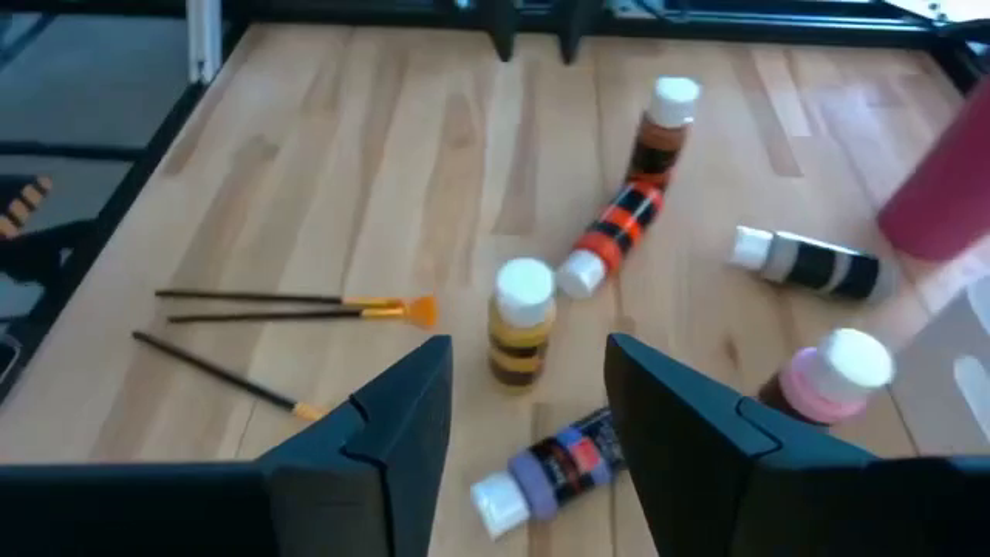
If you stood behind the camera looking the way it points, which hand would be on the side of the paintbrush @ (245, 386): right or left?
Left.
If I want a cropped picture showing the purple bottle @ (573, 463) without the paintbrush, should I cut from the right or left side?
Left.
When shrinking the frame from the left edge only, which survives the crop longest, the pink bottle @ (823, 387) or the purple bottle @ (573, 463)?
The pink bottle.
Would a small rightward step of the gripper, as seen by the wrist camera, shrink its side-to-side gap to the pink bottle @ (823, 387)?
Yes.
